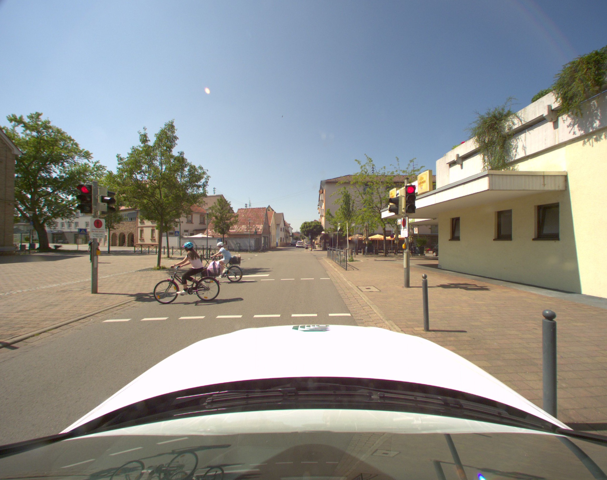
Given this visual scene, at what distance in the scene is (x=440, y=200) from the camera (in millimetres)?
7772

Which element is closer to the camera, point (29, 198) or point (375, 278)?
point (375, 278)

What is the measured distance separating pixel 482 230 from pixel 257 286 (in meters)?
8.48

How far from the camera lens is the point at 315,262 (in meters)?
15.9

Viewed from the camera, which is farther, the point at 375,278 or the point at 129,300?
the point at 375,278

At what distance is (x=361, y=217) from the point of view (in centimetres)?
2131

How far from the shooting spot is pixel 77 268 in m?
12.4

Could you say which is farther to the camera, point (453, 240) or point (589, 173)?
point (453, 240)

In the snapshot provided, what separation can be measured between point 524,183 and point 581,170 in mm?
1158

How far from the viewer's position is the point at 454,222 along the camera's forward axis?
10.4 metres

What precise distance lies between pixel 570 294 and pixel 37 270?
68.4ft

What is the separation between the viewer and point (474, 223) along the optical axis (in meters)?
8.89

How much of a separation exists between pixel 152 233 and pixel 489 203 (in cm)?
4828

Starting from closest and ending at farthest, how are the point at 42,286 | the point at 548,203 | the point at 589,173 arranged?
the point at 589,173
the point at 548,203
the point at 42,286

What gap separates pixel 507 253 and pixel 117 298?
38.8 ft

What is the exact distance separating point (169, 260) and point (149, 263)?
2.85 m

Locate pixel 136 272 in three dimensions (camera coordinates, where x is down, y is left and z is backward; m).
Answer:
(1.65, 8.47, -11.23)

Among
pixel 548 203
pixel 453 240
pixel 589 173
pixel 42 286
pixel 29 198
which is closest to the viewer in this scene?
pixel 589 173

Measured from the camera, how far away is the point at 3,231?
21.1 m

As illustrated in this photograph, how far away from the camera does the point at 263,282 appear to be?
8.07 meters

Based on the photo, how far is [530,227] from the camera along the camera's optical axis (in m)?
6.81

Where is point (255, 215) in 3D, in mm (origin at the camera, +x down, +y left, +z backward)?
(-4054, 9427, -40965)

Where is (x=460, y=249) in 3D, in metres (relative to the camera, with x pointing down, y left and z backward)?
(0.44, -6.53, -9.70)
